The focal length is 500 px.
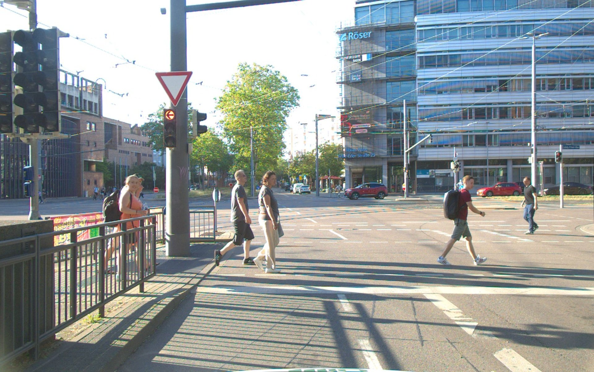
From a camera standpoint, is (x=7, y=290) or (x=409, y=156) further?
(x=409, y=156)

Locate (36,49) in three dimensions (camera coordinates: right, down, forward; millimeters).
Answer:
(-3559, -1712, 6711)

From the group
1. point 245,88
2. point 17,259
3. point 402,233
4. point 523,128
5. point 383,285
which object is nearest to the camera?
point 17,259

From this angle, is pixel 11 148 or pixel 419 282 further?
pixel 11 148

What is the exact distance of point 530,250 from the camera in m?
12.2

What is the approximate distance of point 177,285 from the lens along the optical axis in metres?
7.52

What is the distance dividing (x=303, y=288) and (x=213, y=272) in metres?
2.23

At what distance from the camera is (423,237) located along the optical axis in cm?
1517

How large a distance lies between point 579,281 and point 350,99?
61490 millimetres

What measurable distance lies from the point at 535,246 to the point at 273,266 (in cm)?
748

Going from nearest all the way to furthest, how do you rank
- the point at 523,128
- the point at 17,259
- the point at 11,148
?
1. the point at 17,259
2. the point at 523,128
3. the point at 11,148

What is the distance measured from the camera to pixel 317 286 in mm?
7633

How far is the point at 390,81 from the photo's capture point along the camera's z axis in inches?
2629

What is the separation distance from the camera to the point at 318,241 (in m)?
13.9

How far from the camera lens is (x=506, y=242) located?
1374 cm

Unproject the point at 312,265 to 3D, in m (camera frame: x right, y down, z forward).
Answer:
(0.20, 1.54, 9.79)

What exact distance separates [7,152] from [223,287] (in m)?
70.5

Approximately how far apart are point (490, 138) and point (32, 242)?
213 feet

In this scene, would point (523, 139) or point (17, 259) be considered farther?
point (523, 139)

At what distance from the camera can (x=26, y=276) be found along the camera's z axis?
4015 mm

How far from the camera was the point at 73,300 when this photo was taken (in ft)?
15.4

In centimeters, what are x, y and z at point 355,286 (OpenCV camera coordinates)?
(83, 151, 766)

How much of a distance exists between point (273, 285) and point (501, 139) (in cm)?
6134
